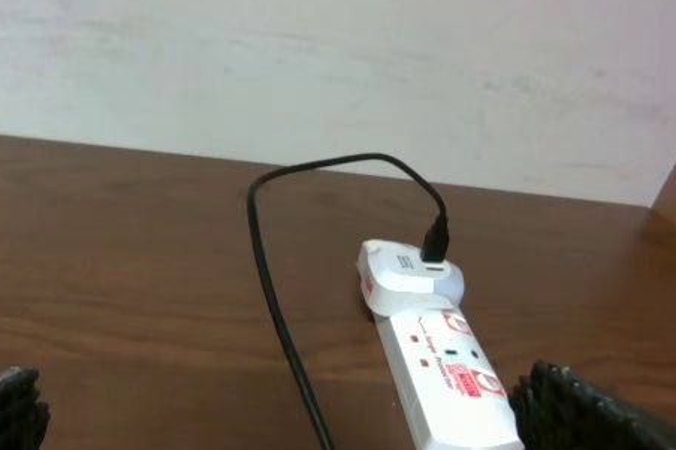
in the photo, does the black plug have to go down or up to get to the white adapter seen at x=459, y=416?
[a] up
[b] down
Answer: [b]
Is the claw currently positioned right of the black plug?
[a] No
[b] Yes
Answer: [a]
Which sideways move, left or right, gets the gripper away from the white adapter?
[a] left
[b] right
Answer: [a]
